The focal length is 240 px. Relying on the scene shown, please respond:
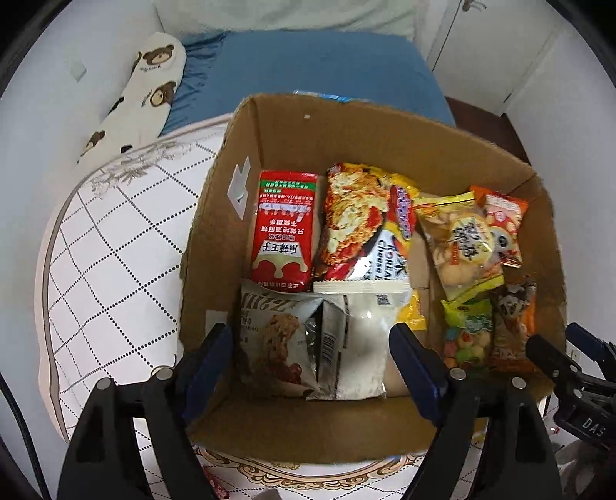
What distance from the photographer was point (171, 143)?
27.7 cm

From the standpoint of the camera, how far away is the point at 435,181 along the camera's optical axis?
0.23m

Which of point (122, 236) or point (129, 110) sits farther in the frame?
point (129, 110)

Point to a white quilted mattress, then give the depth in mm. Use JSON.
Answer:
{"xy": [116, 239], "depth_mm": 204}

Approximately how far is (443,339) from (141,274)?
0.32 meters

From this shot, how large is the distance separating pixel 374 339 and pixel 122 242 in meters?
0.27

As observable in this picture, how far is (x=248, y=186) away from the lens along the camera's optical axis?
203mm

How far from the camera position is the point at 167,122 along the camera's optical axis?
0.70m

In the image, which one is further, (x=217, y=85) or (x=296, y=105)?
(x=217, y=85)

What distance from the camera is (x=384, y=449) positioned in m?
0.10

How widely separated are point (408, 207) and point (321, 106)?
130 millimetres

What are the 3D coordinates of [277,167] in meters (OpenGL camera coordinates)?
(-0.032, 0.095, -0.232)

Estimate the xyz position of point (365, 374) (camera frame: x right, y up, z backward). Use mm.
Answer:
(45, -90, -164)

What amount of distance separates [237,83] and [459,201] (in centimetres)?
93.1

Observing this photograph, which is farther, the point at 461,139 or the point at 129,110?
the point at 129,110

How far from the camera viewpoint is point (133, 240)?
8.13 inches

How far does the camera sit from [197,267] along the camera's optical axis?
0.13m

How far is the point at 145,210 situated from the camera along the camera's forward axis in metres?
0.22
